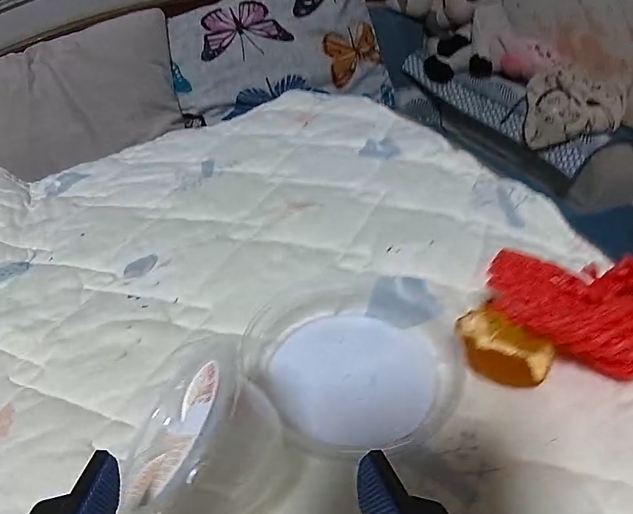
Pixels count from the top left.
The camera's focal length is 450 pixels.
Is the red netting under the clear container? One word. No
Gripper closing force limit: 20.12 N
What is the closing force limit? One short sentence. The closing force limit is 20.12 N.
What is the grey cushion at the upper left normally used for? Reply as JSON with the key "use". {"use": "resting or leaning on"}
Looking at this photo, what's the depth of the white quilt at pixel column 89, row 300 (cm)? ~24.1 cm.
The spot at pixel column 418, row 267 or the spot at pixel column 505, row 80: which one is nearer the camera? The spot at pixel column 418, row 267.
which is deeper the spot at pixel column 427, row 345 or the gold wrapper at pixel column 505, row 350 The spot at pixel column 427, row 345.
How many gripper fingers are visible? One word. Two
